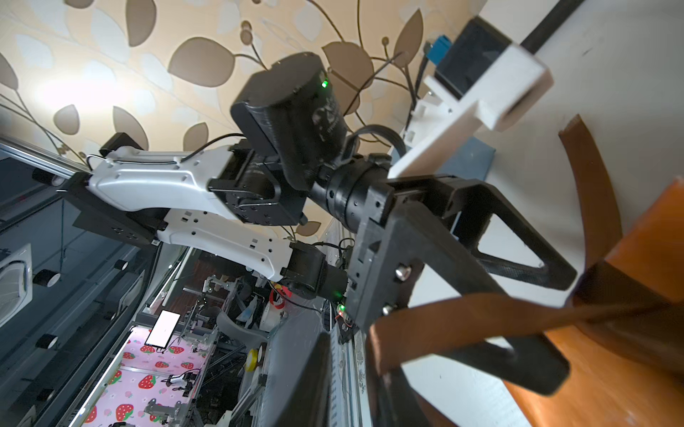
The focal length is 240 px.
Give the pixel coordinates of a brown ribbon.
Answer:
(481,315)

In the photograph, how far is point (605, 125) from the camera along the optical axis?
0.209 m

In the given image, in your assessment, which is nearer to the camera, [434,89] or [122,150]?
[434,89]

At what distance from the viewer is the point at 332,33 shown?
56.7 cm

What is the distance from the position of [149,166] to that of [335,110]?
0.232m

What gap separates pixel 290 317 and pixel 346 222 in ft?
2.325

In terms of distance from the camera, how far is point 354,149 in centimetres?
20.8

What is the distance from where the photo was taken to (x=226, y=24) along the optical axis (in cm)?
54.4

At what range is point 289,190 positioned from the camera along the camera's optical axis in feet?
0.769

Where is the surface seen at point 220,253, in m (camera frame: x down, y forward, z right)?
(0.069, 0.398, -0.211)

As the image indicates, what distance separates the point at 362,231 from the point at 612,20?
334 millimetres

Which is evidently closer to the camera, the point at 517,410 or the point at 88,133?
the point at 517,410

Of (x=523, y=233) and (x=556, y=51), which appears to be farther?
(x=556, y=51)

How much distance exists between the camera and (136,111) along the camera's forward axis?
0.626 metres

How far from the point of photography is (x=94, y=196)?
0.978 feet

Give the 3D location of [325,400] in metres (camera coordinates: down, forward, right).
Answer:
(0.047, 0.063, -0.006)

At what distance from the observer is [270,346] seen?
86.5 centimetres

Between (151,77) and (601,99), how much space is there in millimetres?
832
